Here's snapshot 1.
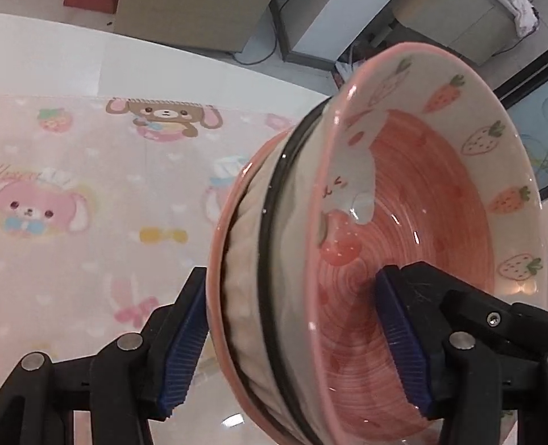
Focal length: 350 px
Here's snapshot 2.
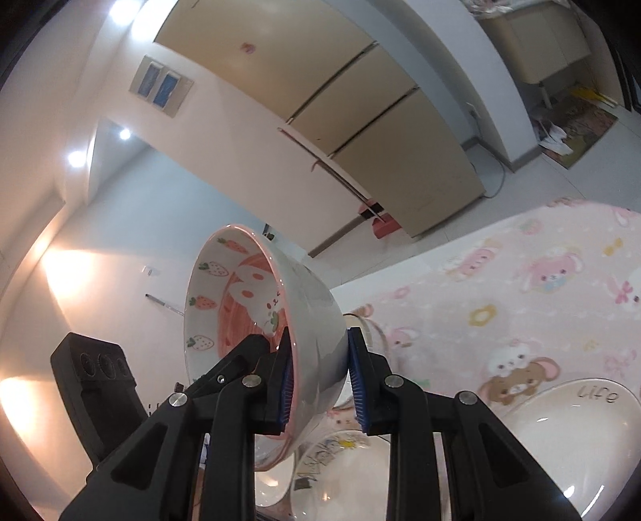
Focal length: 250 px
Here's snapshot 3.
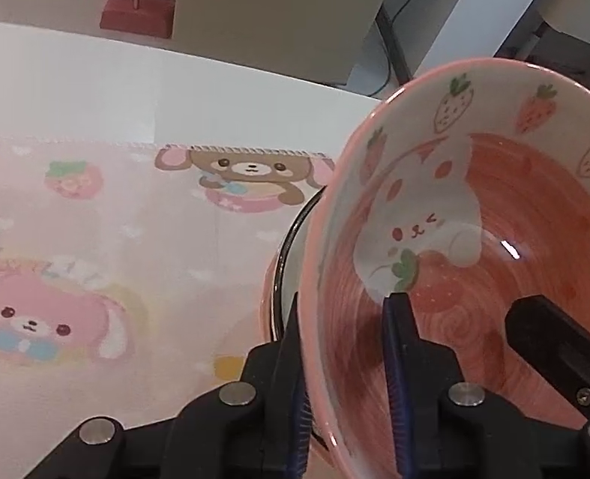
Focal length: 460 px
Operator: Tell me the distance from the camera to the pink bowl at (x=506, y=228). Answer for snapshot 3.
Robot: Measured from the camera, the pink bowl at (x=506, y=228) is 5.5 inches away.
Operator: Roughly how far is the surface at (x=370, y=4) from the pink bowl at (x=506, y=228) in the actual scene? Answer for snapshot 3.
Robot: The estimated distance from the pink bowl at (x=506, y=228) to the surface at (x=370, y=4) is 42.7 inches.
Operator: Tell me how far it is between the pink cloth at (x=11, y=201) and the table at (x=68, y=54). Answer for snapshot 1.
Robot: A string stretched from the pink cloth at (x=11, y=201) to the table at (x=68, y=54) would measure 5.6 inches.
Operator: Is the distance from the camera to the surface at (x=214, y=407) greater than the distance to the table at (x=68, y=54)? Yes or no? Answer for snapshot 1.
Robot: no
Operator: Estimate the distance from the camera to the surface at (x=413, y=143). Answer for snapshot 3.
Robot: The distance from the camera to the surface at (x=413, y=143) is 4.4 inches.
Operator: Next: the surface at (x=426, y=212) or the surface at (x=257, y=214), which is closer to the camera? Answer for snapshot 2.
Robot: Checking the surface at (x=426, y=212) against the surface at (x=257, y=214), the one with less depth is the surface at (x=426, y=212).
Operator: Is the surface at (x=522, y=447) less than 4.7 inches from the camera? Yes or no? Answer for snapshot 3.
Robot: yes
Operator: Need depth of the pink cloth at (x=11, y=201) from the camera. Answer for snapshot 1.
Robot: Along the camera's viewing axis, the pink cloth at (x=11, y=201) is 7.5 inches out.
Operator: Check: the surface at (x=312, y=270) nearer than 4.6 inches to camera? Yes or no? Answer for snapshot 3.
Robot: yes
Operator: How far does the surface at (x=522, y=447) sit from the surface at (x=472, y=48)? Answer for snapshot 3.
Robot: A string stretched from the surface at (x=472, y=48) to the surface at (x=522, y=447) would measure 58.6 inches.
